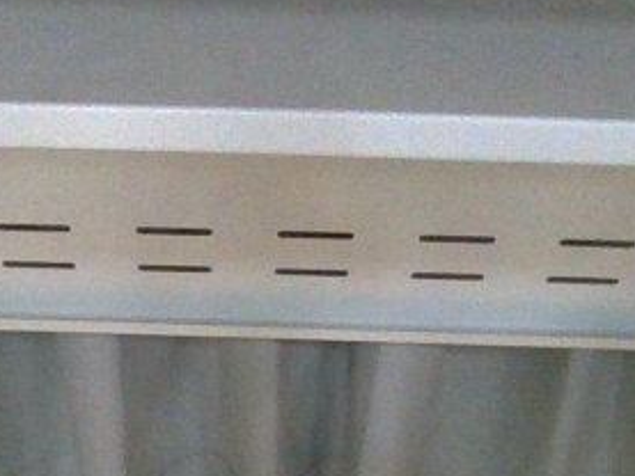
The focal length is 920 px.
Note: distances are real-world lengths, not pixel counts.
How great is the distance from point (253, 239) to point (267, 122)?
0.207 m

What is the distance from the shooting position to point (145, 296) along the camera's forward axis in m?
0.611

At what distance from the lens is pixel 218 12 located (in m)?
0.537

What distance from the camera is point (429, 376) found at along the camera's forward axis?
69.4 centimetres

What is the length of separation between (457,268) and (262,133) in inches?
10.12

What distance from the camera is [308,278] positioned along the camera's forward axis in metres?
0.612

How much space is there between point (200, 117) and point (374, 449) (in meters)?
0.408

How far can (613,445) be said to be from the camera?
78.8 centimetres

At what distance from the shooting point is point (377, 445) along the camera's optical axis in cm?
71.6

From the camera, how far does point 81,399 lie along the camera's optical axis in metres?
0.671

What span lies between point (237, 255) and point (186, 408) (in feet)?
0.658

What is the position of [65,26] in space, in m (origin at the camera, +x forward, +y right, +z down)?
(0.495, -0.135, -0.113)

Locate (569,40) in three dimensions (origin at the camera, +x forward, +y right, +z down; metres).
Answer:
(0.533, 0.134, -0.105)

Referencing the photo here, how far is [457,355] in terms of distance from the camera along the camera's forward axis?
733 millimetres

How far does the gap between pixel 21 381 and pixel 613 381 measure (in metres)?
0.477

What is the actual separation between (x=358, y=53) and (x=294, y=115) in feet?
0.345

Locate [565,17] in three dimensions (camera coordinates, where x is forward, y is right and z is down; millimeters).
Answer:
(574, 142, -127)

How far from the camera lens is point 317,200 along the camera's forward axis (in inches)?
22.73
